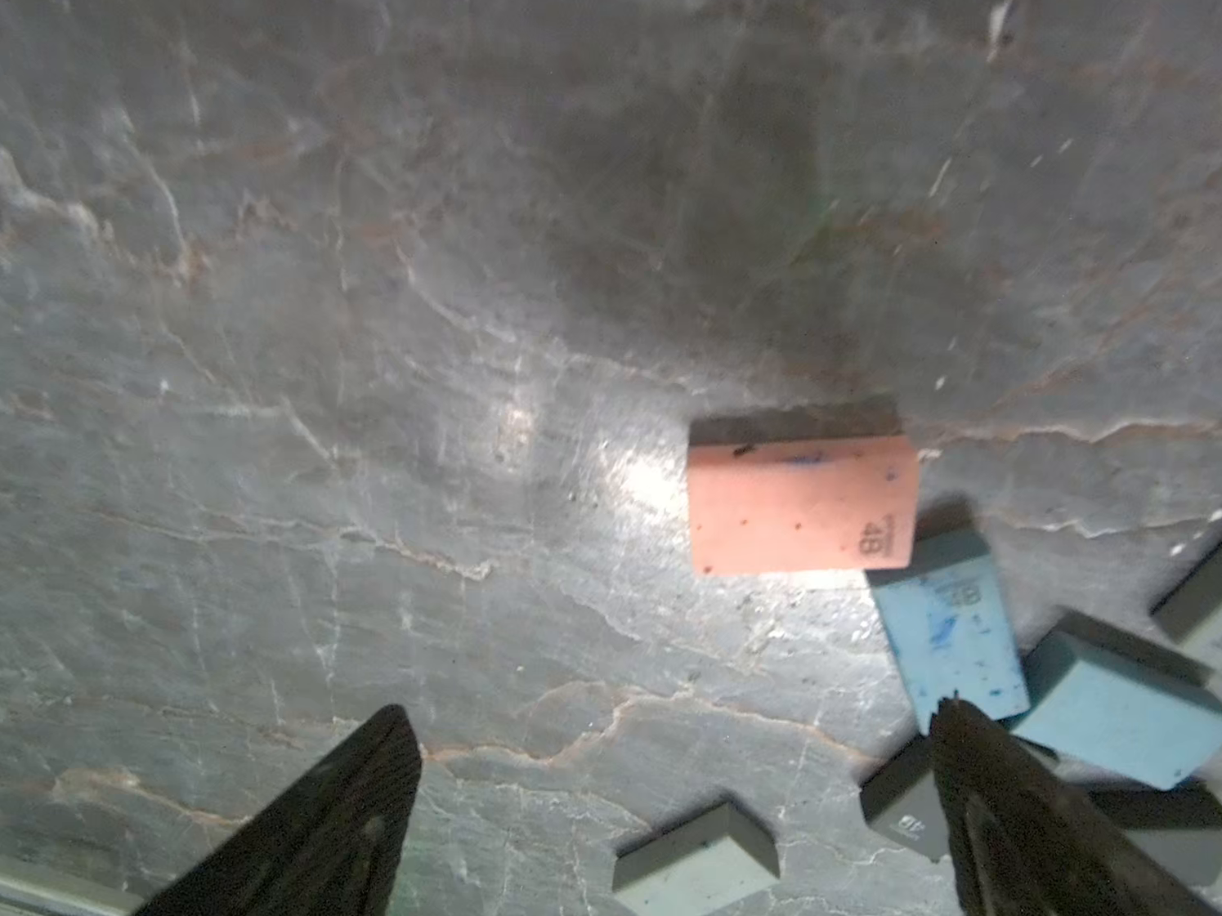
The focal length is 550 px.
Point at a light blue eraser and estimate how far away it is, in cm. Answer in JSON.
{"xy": [950, 636], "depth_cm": 11.6}
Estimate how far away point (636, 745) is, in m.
0.150
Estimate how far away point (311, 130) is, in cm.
9.4
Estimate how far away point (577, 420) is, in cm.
11.3
